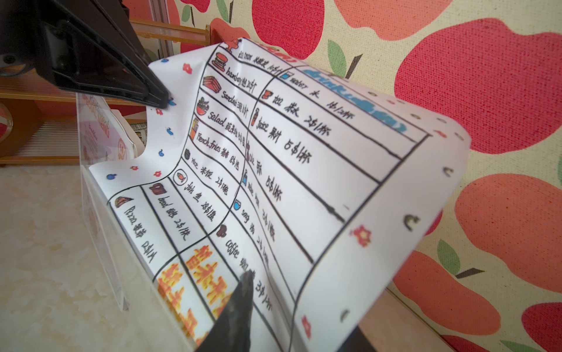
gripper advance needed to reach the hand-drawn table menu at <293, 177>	22 mm
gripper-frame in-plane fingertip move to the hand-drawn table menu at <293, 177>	5 mm right / 42 mm up
